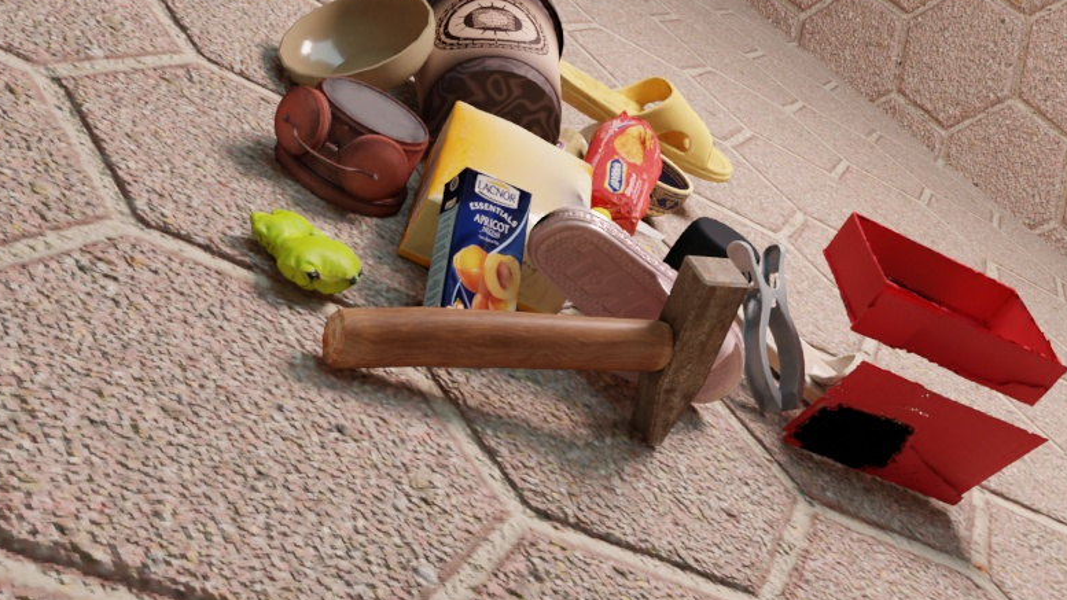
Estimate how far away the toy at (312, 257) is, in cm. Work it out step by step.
Edge pixels: (250, 215), (355, 283)
Physical span ≈ 9.0 cm
Span in the image = sqrt((355 - 250)^2 + (283 - 215)^2) = 125 px
Focal length ≈ 1260 px
Depth = focal length * physical span / span in the image = 1260 * 9.0 / 125 = 90.7 cm
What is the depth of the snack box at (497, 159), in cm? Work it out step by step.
Edge pixels: (435, 140), (590, 209)
Physical span ≈ 14.8 cm
Span in the image = sqrt((590 - 435)^2 + (209 - 140)^2) = 170 px
Depth = focal length * physical span / span in the image = 1260 * 14.8 / 170 = 109.7 cm
